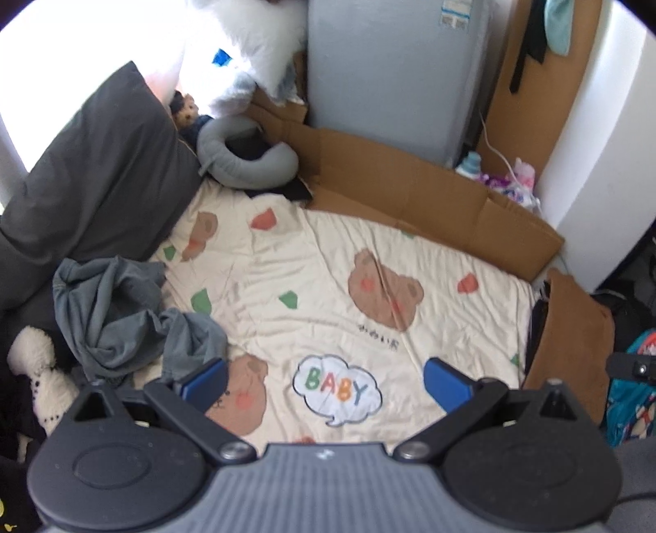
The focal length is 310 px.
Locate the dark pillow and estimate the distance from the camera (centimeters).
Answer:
(99, 176), 50.2 centimeters

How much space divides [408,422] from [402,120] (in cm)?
72.1

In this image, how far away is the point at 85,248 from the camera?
543mm

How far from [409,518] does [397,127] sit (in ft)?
2.76

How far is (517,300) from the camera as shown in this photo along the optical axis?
2.269ft

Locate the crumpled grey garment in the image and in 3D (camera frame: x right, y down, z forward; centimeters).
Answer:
(123, 316), at (-44.3, 6.1, 55.6)

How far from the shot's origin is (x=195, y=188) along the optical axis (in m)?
0.76

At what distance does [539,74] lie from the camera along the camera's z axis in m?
0.53

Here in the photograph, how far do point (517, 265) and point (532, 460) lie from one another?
2.734 ft

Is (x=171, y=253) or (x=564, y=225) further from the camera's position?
(x=171, y=253)

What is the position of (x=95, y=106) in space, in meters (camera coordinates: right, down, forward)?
(-0.546, -0.432, 0.460)

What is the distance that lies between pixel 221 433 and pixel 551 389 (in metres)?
0.10

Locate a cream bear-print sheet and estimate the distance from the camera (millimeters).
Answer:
(328,263), 756 millimeters

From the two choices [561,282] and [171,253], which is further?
[171,253]

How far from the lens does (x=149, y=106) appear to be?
56.5 cm

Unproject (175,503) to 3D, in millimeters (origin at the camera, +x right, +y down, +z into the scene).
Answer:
(-27, 39, 40)

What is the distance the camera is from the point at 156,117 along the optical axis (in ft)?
1.95

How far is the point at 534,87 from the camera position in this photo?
57.5 cm

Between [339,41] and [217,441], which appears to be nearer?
[217,441]

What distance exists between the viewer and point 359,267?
752 millimetres
